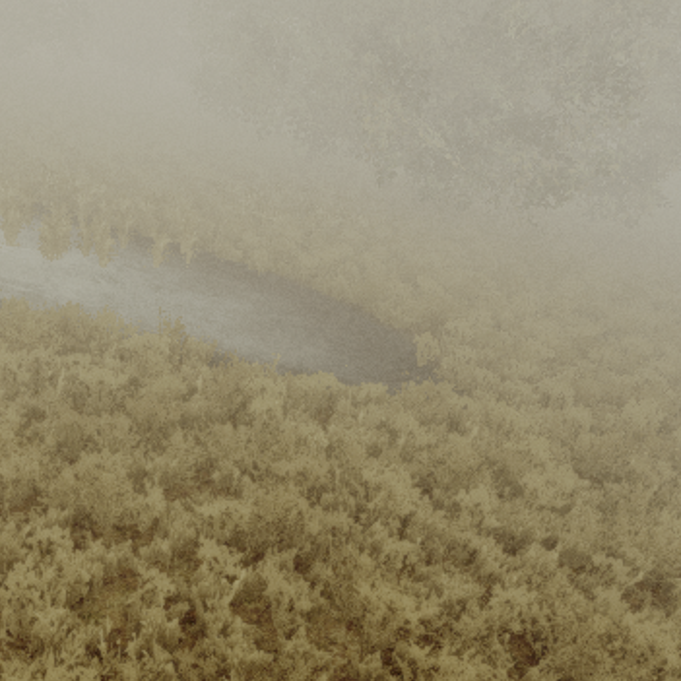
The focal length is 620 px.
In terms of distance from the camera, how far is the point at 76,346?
25.5 ft

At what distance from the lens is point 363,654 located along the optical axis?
4808 millimetres

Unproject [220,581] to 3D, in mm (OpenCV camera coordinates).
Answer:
(-993, 2001, 4821)

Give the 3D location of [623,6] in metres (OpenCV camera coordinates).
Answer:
(7.33, -8.64, 20.08)

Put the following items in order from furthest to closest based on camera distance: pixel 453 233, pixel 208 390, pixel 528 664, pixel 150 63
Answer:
pixel 150 63, pixel 453 233, pixel 208 390, pixel 528 664

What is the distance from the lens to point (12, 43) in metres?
32.3

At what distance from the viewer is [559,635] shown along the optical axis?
5190 millimetres

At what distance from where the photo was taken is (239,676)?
13.7ft

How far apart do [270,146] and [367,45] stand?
403 inches

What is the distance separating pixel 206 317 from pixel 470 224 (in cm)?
1541

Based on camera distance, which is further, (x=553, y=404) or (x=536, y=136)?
(x=536, y=136)

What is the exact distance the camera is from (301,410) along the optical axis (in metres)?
7.85

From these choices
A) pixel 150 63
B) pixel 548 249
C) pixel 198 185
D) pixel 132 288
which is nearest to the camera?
pixel 132 288

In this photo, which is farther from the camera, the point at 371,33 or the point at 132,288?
the point at 371,33

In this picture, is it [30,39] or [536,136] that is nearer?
[536,136]

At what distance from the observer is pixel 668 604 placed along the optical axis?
679cm

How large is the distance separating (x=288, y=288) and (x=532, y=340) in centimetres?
494

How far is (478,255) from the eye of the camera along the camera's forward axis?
20506 mm

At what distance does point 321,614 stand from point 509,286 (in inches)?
538

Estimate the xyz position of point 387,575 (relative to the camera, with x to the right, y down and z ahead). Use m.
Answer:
(0.40, 2.04, 5.23)

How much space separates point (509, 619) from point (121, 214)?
420 inches
